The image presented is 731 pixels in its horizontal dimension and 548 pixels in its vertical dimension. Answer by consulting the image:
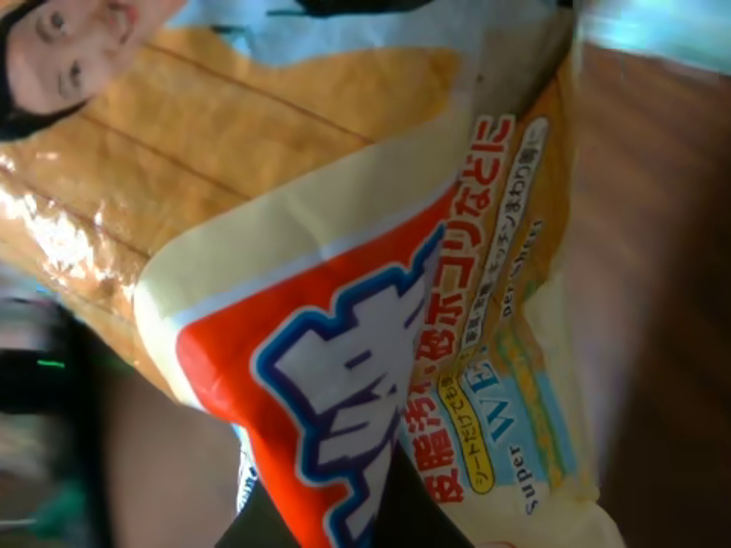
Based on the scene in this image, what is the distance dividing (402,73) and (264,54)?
19 mm

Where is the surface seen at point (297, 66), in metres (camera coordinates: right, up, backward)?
(-0.009, 0.028, -0.066)

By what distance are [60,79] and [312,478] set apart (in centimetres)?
6.8

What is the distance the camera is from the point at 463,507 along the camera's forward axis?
106mm

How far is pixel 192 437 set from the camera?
14.09 inches

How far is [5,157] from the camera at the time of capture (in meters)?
0.069

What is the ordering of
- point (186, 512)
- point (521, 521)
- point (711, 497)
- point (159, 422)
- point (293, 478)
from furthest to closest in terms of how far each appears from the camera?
point (159, 422) > point (186, 512) > point (711, 497) > point (521, 521) > point (293, 478)

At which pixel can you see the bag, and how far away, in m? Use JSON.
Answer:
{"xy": [297, 261], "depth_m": 0.061}

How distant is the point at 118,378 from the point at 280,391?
49.1 centimetres

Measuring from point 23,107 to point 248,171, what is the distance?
0.039 meters

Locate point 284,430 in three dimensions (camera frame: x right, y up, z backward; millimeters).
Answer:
(-10, -19, -61)

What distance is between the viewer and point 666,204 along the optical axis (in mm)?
175

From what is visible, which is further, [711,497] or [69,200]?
[711,497]

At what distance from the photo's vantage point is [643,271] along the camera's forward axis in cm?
17.6

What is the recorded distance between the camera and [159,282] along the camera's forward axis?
0.203ft

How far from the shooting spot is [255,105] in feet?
0.217

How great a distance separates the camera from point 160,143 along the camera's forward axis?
0.066 m

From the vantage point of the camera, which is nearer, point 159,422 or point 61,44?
point 61,44
